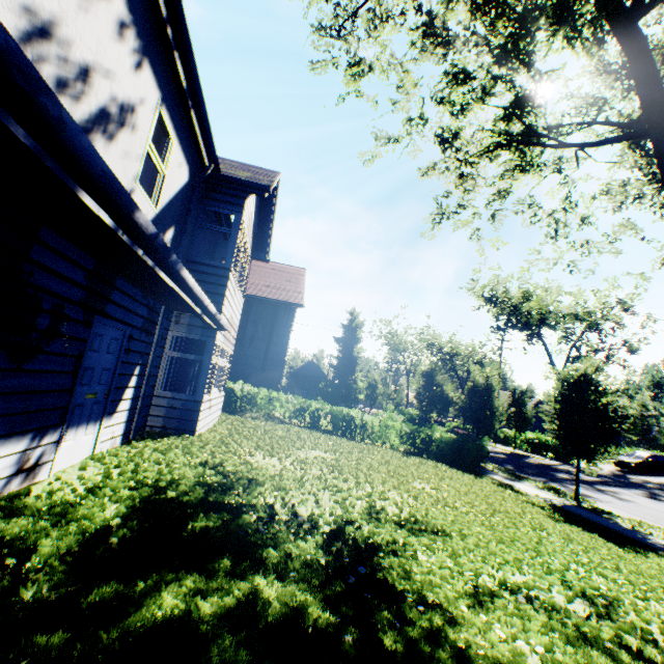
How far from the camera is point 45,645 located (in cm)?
191

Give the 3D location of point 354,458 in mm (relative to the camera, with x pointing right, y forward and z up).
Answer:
(778, 11578, -4396)

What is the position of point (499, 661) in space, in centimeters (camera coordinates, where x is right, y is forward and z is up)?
(135, 268, -266)

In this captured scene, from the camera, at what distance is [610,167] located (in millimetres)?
12242

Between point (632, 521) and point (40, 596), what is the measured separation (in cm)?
1723

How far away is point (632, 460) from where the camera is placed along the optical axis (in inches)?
1105

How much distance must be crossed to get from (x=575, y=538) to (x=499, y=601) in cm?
680

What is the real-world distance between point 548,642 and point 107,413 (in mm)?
6737

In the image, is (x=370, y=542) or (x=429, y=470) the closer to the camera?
(x=370, y=542)

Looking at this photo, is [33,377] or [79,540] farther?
[33,377]

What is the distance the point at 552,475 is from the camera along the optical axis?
70.5ft

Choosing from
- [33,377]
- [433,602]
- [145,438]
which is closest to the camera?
[433,602]

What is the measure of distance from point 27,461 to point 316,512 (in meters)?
3.98

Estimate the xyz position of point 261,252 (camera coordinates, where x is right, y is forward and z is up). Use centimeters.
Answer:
(-287, 1362, 326)

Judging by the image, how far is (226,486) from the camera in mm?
5344

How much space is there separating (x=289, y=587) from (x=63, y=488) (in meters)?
3.22

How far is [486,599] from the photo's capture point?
377 cm

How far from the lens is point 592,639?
3508 millimetres

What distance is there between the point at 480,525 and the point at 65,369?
801 cm

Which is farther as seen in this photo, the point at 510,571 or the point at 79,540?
the point at 510,571

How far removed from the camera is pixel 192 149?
25.0ft

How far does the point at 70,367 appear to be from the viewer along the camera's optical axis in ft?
14.8

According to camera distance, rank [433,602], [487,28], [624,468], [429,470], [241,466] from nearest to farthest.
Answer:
[433,602] < [241,466] < [487,28] < [429,470] < [624,468]
